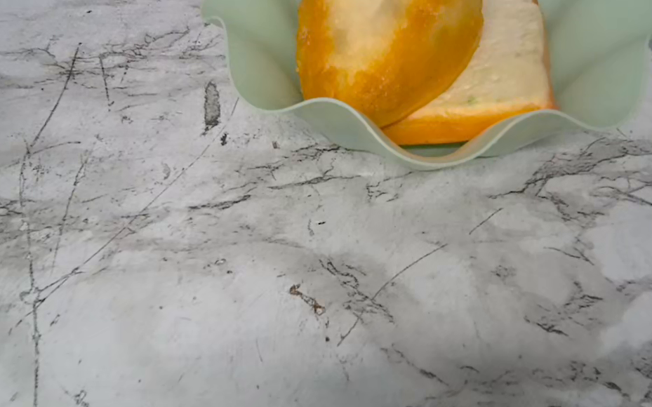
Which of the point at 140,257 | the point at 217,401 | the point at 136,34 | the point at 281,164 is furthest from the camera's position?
the point at 136,34

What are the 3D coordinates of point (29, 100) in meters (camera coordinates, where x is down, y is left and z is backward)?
(-0.059, 0.182, -0.310)

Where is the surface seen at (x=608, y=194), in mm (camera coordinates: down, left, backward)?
(-5, -144, -229)

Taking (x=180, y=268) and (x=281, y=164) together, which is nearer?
(x=180, y=268)

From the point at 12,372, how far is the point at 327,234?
136mm

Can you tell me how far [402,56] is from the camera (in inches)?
8.11

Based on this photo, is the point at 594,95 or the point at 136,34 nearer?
the point at 594,95

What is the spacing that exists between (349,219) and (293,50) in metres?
0.10

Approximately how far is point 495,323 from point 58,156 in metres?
0.24

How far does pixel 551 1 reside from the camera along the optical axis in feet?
0.88

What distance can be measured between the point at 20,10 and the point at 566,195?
1.338ft

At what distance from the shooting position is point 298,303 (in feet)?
0.67

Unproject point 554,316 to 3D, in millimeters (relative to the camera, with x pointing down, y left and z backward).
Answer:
(45, -97, -191)

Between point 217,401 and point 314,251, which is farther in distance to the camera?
point 314,251

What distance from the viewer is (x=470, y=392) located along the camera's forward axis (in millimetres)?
174

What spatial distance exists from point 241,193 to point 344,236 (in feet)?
0.20

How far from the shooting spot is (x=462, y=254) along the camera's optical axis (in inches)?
8.39

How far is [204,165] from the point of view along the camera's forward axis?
263 mm

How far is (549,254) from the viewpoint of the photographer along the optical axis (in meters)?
0.21

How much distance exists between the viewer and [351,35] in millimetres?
209

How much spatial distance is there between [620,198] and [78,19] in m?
0.38

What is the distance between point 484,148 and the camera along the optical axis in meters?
0.18

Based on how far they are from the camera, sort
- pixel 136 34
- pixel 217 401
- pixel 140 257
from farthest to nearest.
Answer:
1. pixel 136 34
2. pixel 140 257
3. pixel 217 401
